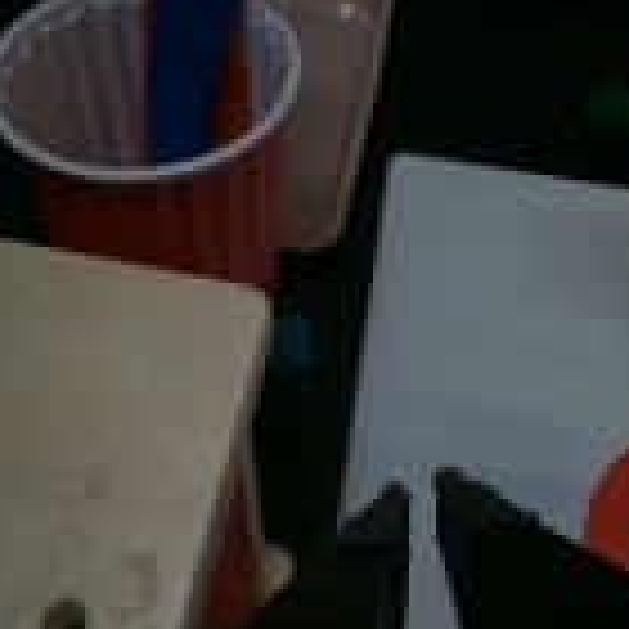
Q: In this picture, how far from the camera is the wooden box near (15, 491)? (in cm)
A: 14.7
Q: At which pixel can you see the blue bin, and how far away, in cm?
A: No blue bin in this image
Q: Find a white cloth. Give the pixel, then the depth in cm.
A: Not in the image
